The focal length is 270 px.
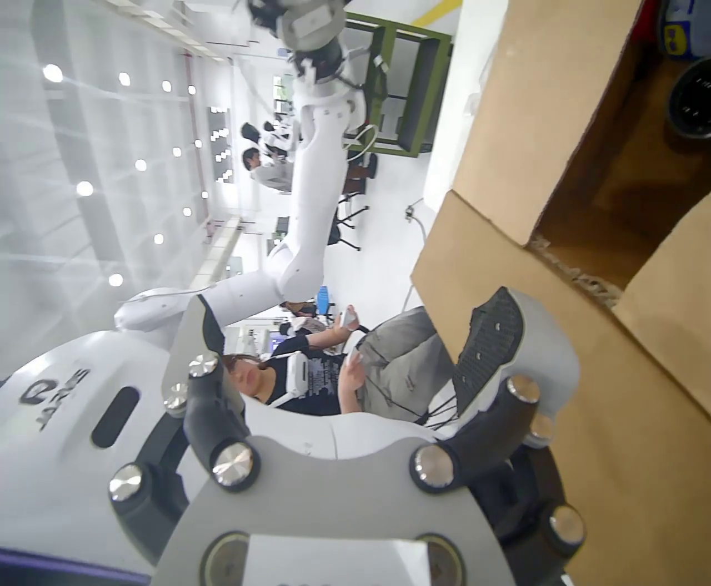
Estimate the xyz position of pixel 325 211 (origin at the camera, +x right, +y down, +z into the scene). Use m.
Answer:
(-0.036, -0.120, 0.450)

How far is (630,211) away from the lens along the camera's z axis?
0.23 metres

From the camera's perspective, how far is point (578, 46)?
136 millimetres

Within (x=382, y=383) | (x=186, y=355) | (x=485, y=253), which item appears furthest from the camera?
(x=382, y=383)

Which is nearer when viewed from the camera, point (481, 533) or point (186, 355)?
point (481, 533)

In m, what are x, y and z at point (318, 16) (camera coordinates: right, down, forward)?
(-0.029, -0.275, 0.257)

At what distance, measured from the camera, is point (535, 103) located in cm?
16.9

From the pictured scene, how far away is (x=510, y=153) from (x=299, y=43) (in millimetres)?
256

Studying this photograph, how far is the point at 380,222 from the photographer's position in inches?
108.23

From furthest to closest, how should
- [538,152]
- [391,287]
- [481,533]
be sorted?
[391,287]
[538,152]
[481,533]

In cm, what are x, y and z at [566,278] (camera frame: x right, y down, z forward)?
(13.0, -0.2, 14.8)

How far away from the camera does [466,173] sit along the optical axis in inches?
9.52

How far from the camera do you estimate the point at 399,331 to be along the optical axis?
103.8 cm

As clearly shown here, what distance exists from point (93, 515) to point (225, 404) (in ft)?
0.93

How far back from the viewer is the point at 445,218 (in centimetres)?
27.5

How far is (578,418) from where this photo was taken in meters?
0.13

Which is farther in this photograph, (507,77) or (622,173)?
(622,173)

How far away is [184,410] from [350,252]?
375.6 centimetres

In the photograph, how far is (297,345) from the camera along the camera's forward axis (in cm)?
117.3

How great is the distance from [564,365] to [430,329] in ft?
3.06

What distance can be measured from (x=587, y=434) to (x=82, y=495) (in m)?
0.38

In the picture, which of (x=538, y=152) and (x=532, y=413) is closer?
(x=532, y=413)

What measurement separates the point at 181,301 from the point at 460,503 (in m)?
0.56
